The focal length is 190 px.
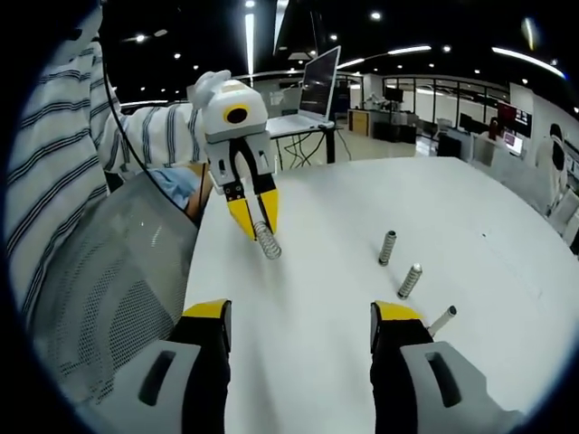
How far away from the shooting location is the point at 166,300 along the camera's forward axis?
230 millimetres

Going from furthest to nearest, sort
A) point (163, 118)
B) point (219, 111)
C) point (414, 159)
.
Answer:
point (414, 159) > point (163, 118) > point (219, 111)

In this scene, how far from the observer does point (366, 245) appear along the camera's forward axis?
0.297 metres

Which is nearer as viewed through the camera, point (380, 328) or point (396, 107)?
point (380, 328)

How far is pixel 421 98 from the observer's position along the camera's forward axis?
3.908 meters

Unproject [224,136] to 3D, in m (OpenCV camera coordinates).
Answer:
(-0.086, -0.099, 0.200)

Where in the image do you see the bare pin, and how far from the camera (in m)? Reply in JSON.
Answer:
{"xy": [441, 320], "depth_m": 0.136}

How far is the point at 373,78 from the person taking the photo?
4.587 metres

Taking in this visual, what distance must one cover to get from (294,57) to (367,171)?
4.744 m

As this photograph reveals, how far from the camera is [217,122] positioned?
173mm

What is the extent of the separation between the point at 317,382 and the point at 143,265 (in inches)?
11.46

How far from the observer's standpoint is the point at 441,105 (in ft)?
11.293

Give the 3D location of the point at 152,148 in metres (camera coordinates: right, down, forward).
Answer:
(-0.241, -0.120, 0.234)

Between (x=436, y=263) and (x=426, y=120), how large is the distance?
596.5 centimetres

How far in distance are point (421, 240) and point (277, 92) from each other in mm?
6144

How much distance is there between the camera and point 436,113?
370.0 centimetres

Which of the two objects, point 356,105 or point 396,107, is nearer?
point 396,107

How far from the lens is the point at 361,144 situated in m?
3.848
